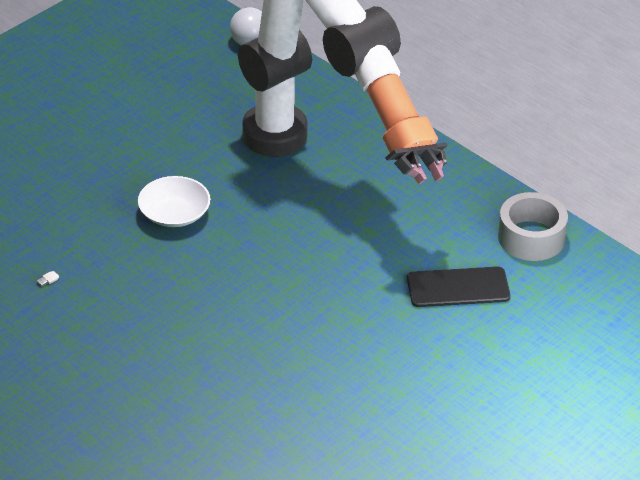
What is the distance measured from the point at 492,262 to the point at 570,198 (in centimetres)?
148.8

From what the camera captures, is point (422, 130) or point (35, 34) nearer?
point (422, 130)

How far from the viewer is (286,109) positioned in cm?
348.9

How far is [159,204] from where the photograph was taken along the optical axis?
3430 mm

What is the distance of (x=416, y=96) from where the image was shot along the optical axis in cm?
505.7

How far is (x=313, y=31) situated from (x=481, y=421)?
225.8 cm

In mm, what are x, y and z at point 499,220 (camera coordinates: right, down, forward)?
(273, -30, 3374)

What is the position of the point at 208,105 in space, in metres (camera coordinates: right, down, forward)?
(-0.182, -0.219, 3.616)

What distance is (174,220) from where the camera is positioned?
340.4 cm

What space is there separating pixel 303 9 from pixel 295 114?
1779 mm

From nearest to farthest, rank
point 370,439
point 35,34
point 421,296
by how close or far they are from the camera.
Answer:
point 370,439 < point 421,296 < point 35,34

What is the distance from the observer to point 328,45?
3.290 metres

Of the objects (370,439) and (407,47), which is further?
(407,47)

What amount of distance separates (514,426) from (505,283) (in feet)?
0.920

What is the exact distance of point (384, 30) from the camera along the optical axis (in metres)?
3.268

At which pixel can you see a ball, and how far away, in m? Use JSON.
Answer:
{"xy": [245, 25], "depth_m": 3.684}

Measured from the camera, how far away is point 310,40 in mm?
5204

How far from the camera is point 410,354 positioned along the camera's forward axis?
3206 mm
